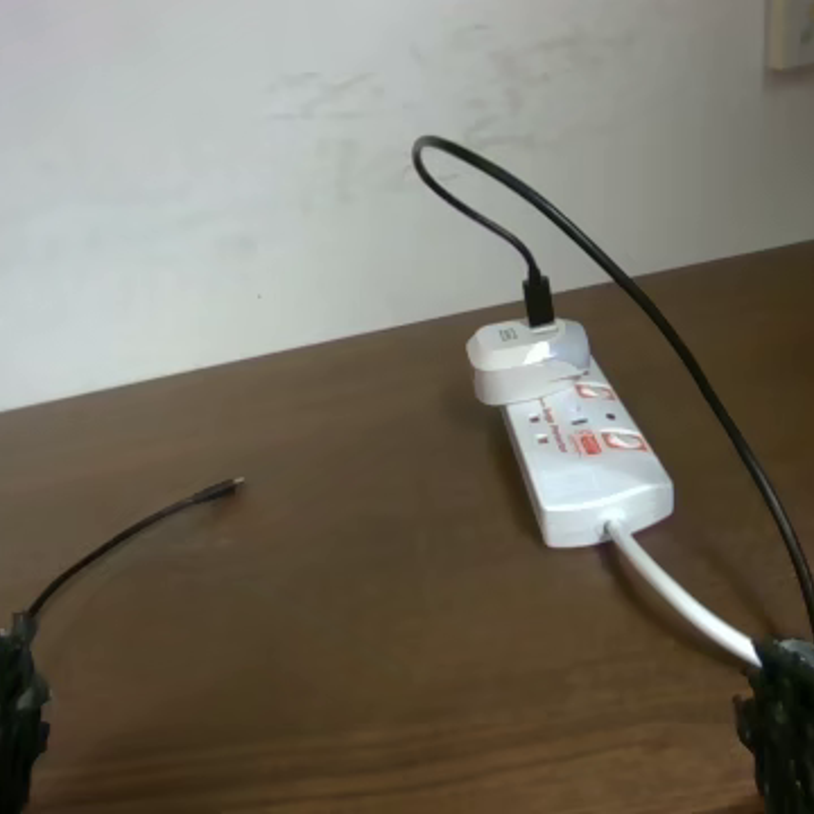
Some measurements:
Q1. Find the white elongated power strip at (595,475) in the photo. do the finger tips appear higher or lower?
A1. lower

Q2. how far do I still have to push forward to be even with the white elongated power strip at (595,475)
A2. 0.237 m

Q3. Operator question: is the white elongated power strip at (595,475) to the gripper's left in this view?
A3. no

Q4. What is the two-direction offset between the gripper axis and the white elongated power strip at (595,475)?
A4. 0.095 m right / 0.107 m down

